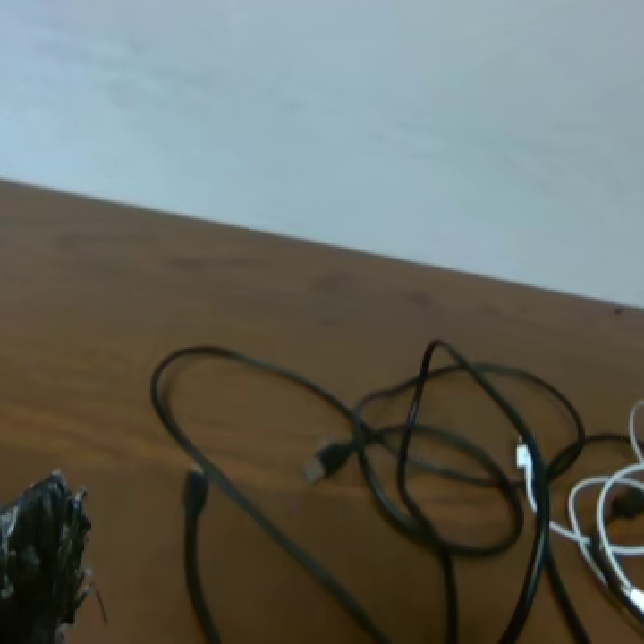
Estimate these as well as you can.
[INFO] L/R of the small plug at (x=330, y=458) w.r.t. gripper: Left.
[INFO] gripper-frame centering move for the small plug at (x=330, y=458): 0.019 meters to the left and 0.157 meters down.
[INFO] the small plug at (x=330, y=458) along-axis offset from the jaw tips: 0.220 meters.
